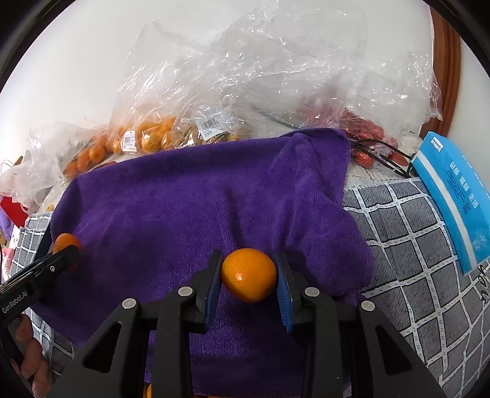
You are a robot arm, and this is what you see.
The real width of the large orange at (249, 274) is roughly 1.2in.
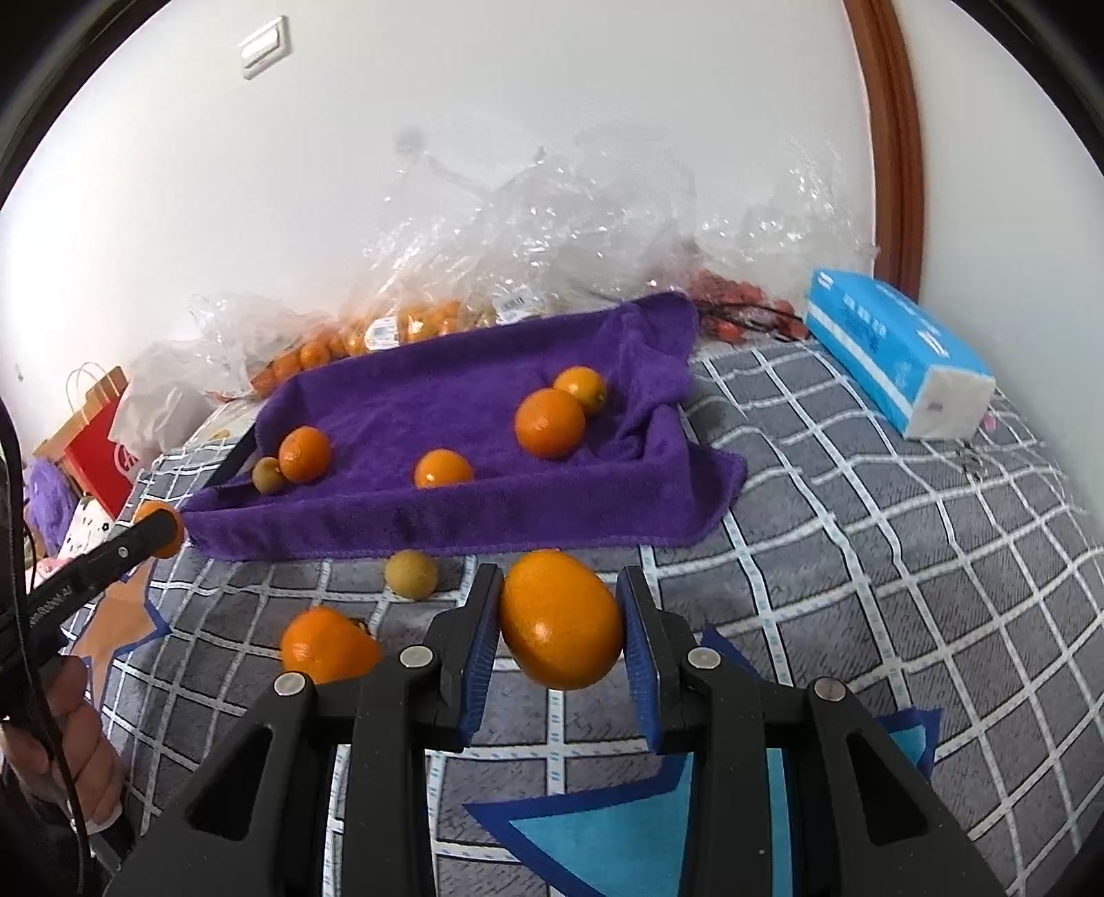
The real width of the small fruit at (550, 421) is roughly 1.6in.
